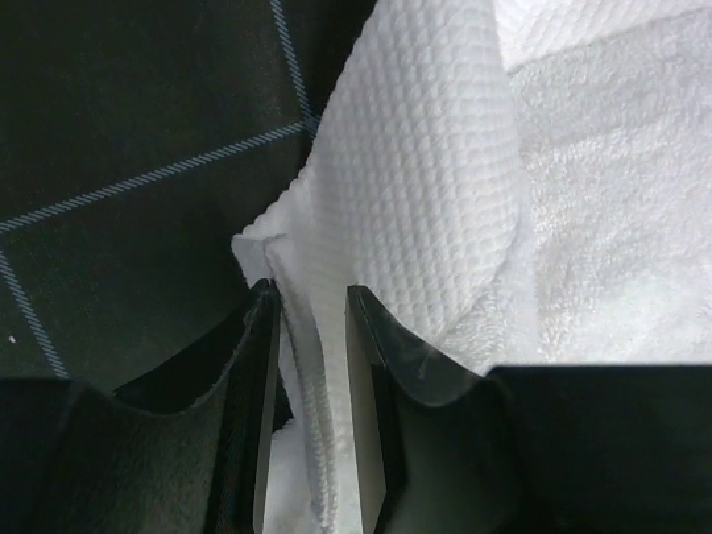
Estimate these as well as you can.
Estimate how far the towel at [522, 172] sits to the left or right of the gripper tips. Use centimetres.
6.6 centimetres to the right.
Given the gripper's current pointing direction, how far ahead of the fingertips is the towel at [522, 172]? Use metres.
0.035 metres.
